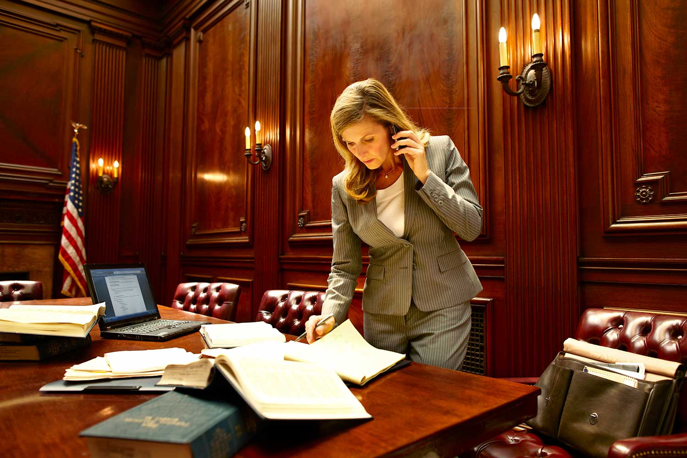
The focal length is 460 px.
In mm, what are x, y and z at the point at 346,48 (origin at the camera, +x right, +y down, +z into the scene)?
(22, -1327, 3354)

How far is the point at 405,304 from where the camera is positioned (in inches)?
55.3

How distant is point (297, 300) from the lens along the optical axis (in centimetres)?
216

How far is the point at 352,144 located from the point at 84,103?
5.04 meters

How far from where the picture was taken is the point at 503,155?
7.71 ft

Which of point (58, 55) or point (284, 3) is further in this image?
point (58, 55)

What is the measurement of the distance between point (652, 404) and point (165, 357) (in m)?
1.23

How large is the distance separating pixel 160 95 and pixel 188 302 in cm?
393

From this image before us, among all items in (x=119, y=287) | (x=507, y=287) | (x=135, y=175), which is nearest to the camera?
(x=119, y=287)

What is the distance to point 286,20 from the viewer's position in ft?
12.9

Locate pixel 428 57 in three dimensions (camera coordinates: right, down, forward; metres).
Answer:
(0.52, -1.04, 2.77)

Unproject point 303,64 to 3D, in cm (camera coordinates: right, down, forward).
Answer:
(-32, -134, 373)

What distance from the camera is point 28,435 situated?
715 mm

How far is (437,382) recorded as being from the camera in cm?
101

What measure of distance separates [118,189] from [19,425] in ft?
17.2

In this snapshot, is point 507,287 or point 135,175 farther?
point 135,175

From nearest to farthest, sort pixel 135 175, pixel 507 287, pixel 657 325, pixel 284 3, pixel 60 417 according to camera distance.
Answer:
1. pixel 60 417
2. pixel 657 325
3. pixel 507 287
4. pixel 284 3
5. pixel 135 175

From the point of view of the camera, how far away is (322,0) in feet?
11.8

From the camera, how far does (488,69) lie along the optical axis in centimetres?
245

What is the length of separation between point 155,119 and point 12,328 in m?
5.08

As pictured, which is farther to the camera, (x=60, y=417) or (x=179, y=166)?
(x=179, y=166)

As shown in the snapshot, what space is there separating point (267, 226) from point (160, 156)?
2624 millimetres

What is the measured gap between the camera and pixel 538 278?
7.04ft
